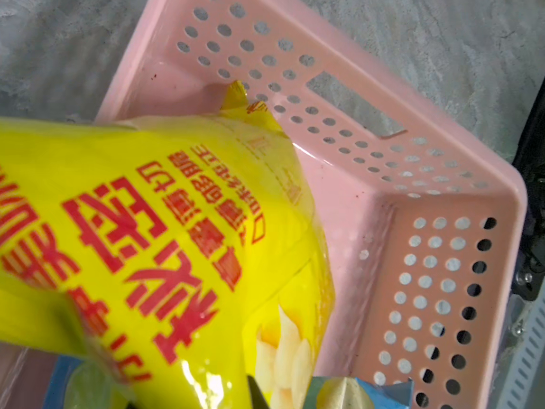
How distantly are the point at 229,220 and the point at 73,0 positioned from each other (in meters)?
0.19

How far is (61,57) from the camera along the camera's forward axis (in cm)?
17.1

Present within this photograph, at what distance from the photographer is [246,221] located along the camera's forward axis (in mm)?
85

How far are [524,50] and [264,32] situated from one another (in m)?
0.39

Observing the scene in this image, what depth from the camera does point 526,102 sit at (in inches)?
17.04

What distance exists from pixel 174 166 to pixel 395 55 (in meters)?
0.30

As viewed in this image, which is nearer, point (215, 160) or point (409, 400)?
point (215, 160)

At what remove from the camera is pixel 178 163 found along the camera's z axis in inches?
3.09

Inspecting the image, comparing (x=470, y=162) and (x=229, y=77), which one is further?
(x=470, y=162)

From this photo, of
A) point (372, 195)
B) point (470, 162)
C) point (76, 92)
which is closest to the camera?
point (76, 92)

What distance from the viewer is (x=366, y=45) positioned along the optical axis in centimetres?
30.5

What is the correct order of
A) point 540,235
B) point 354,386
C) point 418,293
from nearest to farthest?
1. point 354,386
2. point 418,293
3. point 540,235

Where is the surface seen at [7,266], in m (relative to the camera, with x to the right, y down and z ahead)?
(-0.045, 0.010, 0.045)

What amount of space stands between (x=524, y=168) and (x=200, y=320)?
443mm

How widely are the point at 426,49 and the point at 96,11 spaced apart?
29.8 centimetres

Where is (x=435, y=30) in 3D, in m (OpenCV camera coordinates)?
(0.149, -0.156, 0.356)

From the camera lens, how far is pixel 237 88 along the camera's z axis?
0.20 metres

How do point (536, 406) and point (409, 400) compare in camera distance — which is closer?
point (409, 400)

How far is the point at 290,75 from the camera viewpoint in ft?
0.64

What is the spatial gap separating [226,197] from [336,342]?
0.713 ft

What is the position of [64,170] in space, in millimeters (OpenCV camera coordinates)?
(-42, -6, 57)

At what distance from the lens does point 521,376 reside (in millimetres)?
375

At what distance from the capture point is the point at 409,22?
335 millimetres
